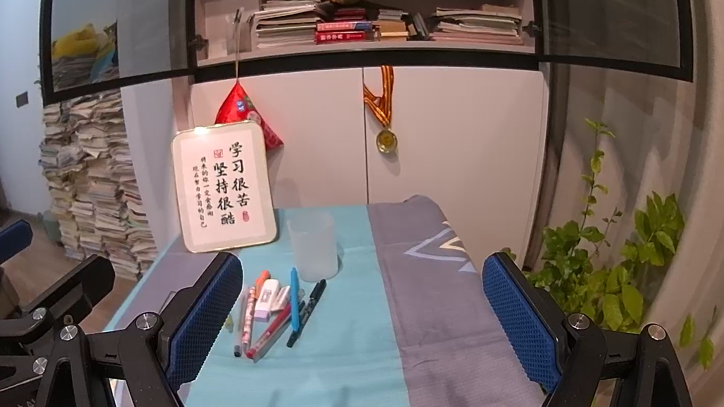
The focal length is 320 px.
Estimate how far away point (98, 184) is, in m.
0.985
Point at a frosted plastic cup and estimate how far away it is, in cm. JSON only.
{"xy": [313, 242], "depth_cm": 45.1}
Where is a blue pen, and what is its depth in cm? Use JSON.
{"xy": [293, 277], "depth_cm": 45.9}
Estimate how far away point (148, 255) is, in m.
1.058
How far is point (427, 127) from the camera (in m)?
0.838
